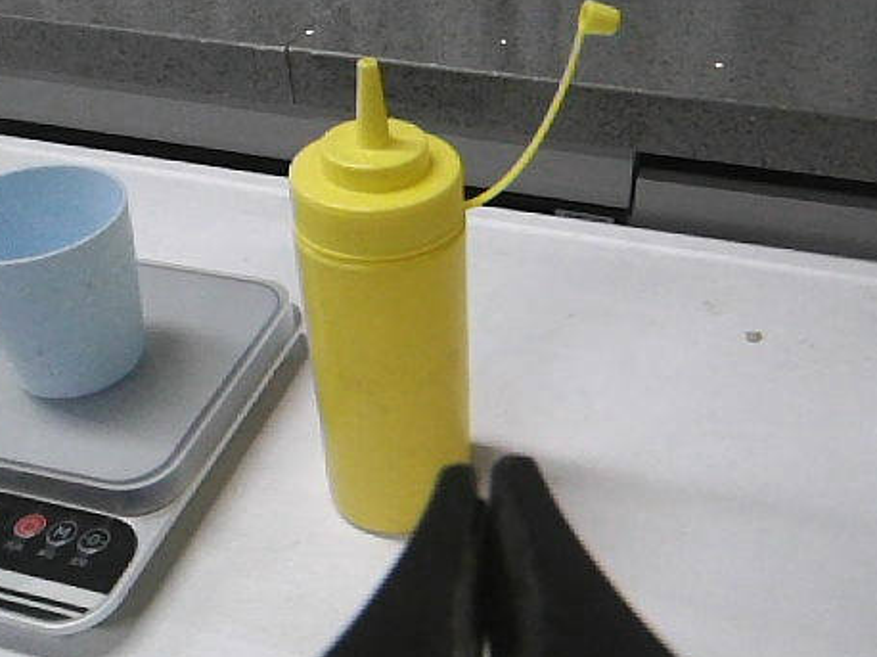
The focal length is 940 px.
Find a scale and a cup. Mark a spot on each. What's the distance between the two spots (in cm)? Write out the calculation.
Scale: pixel (25, 508), depth ≈ 37.9 cm
Cup: pixel (46, 313), depth ≈ 37.2 cm
Offset across the image ≈ 7.9 cm
Depth offset = 37.9 − 37.2 = 0.7 cm
Distance = √(offset across the image² + depth offset²) = √(7.9² + 0.7²) = 7.9 cm
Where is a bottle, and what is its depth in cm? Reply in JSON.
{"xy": [380, 211], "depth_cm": 31.0}
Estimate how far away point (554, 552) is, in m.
0.090
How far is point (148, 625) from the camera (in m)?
0.366
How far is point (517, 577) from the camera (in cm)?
8.7
